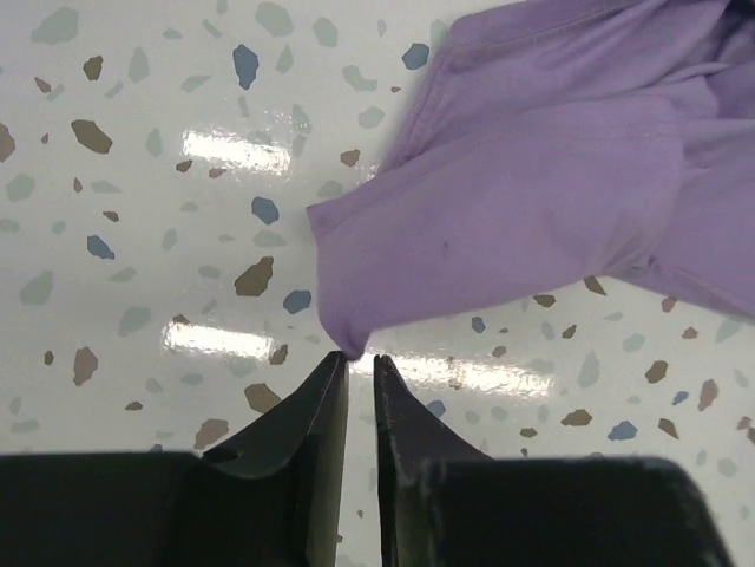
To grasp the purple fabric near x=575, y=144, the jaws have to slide right.
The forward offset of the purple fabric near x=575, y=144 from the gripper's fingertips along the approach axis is 5 inches.
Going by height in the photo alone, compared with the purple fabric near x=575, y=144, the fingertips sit lower.
